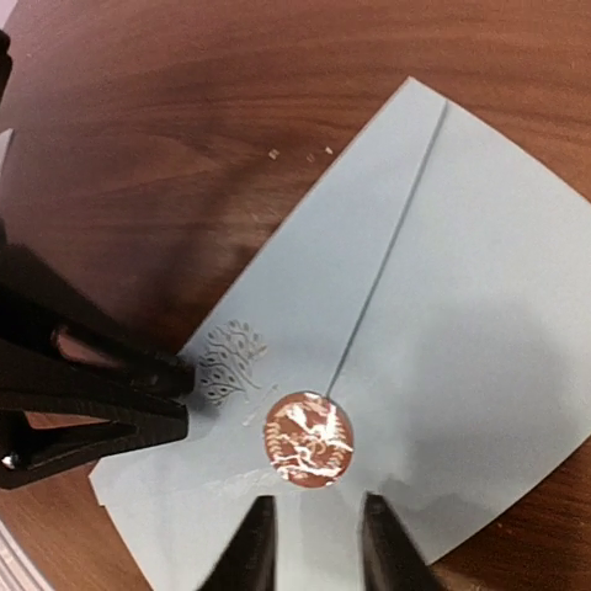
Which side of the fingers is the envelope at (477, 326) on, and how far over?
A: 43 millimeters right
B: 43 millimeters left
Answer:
A
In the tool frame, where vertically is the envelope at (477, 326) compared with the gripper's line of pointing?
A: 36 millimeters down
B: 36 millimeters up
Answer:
B
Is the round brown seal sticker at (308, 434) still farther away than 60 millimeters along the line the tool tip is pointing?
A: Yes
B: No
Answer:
B
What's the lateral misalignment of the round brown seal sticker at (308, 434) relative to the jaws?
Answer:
3 millimeters left
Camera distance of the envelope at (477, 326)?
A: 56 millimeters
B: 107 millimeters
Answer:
B
